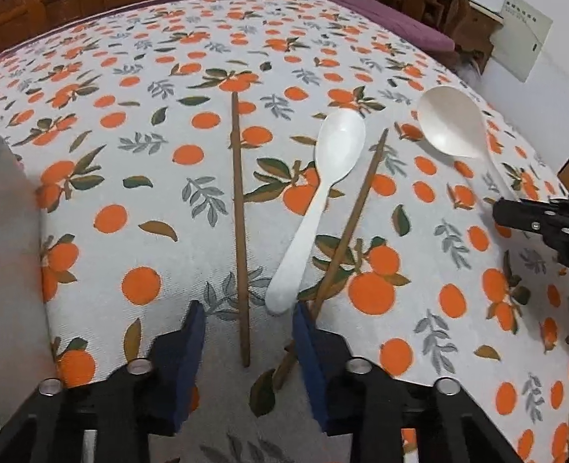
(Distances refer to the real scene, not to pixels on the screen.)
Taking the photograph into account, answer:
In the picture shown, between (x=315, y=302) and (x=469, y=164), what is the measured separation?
20.5 cm

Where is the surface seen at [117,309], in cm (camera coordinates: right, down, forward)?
(-8.1, 3.9, 12.9)

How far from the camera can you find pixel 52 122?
0.20m

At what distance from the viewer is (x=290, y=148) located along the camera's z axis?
0.680ft

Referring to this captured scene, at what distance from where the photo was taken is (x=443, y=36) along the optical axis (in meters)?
0.84

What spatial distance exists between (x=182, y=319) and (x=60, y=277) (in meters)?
0.07

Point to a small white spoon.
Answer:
(317,202)

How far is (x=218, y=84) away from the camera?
24.7 centimetres

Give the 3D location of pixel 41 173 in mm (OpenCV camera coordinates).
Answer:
(-176, -44, 168)

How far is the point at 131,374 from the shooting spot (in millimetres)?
70

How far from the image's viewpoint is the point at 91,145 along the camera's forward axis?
18.8 cm

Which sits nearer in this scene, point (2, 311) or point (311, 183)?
point (2, 311)

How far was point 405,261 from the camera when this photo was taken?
0.17 metres

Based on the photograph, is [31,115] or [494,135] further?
[494,135]

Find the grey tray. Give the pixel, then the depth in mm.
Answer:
(3, 202), 101 mm

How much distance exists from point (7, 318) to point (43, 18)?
1213 millimetres

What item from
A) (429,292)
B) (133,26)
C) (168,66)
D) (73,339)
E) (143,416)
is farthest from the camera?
(133,26)

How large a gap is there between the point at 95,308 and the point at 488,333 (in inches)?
8.75

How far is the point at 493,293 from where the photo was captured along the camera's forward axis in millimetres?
165

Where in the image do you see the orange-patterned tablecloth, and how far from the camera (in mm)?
[152, 103], 222 mm
